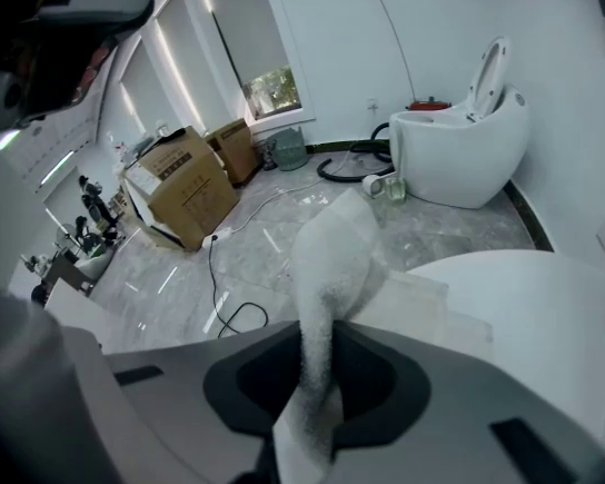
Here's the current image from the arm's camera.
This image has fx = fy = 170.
Tell me how far into the scene pixel x=450, y=155 sits, measured from the camera.

19 inches

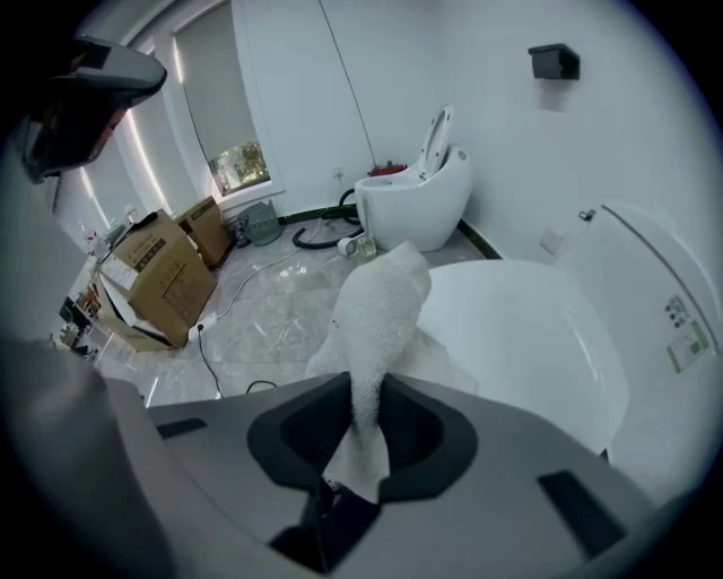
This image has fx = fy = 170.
Tell me how far into the scene pixel x=407, y=139 sits, measured from the camera.

44 inches

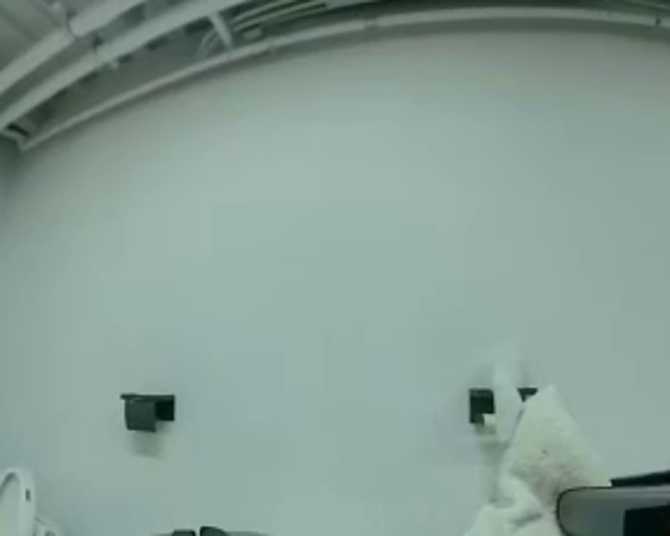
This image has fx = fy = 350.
Tell me how far into the scene pixel x=320, y=504 sits, measured from the camera.

38 inches

